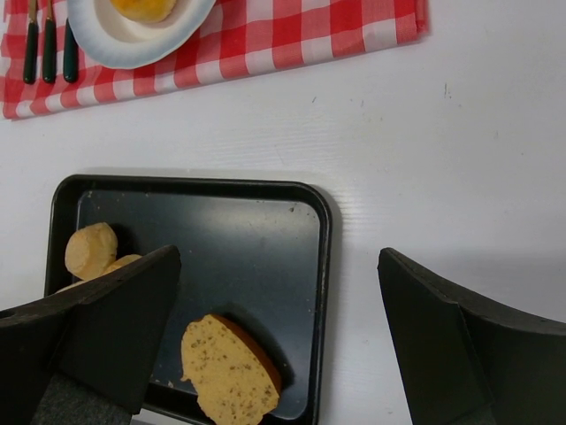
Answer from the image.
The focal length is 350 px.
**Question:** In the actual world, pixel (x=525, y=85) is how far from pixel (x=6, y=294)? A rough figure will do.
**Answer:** around 64 centimetres

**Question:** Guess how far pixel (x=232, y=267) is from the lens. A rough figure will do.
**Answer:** around 35 centimetres

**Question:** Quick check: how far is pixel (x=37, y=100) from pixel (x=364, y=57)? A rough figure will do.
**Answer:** around 41 centimetres

